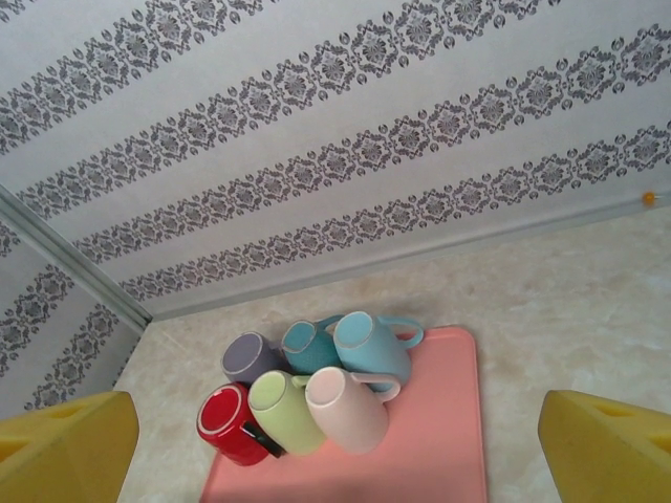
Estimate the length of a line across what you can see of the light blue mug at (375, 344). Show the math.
True size ≈ 7.2 cm
Endpoints: (368, 372), (383, 316)
Apparent size = √((383 - 368)² + (372 - 316)²) = 58 px
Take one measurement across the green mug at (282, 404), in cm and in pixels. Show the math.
True size ≈ 11.6 cm
Endpoints: (273, 371), (296, 454)
Apparent size = √((296 - 273)² + (454 - 371)²) = 86 px
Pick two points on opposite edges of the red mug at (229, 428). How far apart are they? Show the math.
True size ≈ 11.0 cm
Endpoints: (214, 392), (246, 466)
Apparent size = √((246 - 214)² + (466 - 392)²) = 81 px
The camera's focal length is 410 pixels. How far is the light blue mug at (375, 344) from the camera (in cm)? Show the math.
Depth = focal length · true size / apparent size = 410 · 7.2 / 58 = 50.9 cm
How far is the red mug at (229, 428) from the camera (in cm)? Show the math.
Depth = focal length · true size / apparent size = 410 · 11.0 / 81 = 55.7 cm
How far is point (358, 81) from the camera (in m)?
0.56
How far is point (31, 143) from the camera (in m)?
0.70
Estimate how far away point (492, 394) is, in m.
0.50
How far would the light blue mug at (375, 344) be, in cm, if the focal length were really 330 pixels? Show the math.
Depth = focal length · true size / apparent size = 330 · 7.2 / 58 = 41.0 cm
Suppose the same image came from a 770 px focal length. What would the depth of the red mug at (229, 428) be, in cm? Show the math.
Depth = focal length · true size / apparent size = 770 · 11.0 / 81 = 104.6 cm
